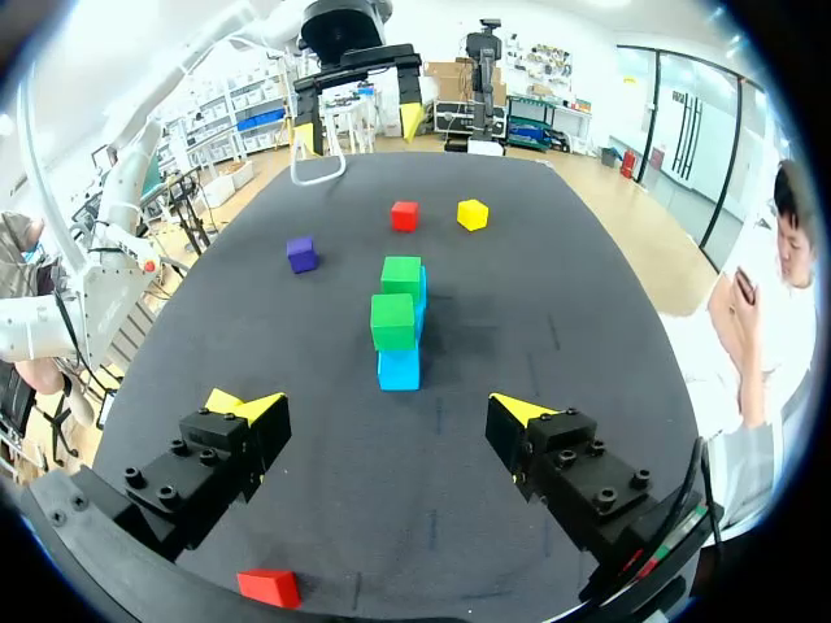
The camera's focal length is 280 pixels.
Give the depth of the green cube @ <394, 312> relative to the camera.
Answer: 19.0 cm
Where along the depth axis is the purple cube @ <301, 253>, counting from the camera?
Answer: 30.0 cm
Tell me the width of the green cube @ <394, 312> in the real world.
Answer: 2.9 cm
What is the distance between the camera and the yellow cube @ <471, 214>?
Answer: 34.3 cm
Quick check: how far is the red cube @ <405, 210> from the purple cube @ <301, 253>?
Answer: 14.3 cm
